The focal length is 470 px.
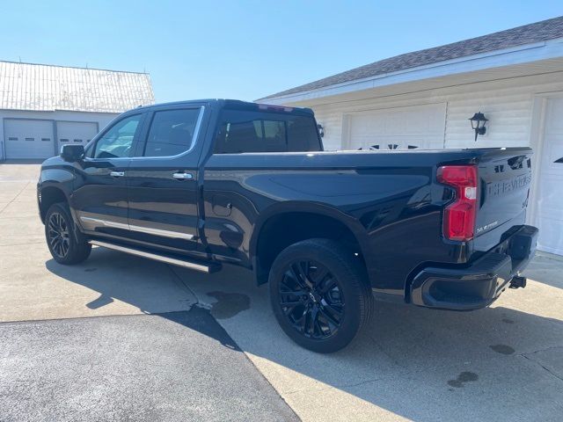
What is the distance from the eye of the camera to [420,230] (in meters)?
3.05

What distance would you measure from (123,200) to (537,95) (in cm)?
623

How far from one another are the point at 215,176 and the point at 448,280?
2.22 m

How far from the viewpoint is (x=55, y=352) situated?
365 cm

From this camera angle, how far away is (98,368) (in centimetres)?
341

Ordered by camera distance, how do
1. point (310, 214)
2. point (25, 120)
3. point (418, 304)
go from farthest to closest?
point (25, 120), point (310, 214), point (418, 304)

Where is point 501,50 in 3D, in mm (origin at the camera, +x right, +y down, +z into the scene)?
(3060, -2229, 6473)

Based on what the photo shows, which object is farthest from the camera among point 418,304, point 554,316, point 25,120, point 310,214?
point 25,120

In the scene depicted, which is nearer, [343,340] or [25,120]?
[343,340]

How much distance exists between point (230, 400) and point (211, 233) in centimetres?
171

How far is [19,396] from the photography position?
302 cm

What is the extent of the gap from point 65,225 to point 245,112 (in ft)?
9.84

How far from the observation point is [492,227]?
3.33m

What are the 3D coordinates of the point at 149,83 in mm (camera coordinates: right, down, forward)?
(-10458, -10178, 37062)

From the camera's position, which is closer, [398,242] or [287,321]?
[398,242]

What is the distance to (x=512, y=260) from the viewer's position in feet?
12.3

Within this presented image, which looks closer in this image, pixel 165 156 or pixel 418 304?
pixel 418 304

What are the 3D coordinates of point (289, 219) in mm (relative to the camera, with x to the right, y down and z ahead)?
(71, 71, 3973)

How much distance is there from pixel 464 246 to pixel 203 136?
2608mm

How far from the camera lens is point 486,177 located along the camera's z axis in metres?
3.10

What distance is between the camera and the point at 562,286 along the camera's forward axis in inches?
217

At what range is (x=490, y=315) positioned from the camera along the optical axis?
15.0ft

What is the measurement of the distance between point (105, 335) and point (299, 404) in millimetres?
1903
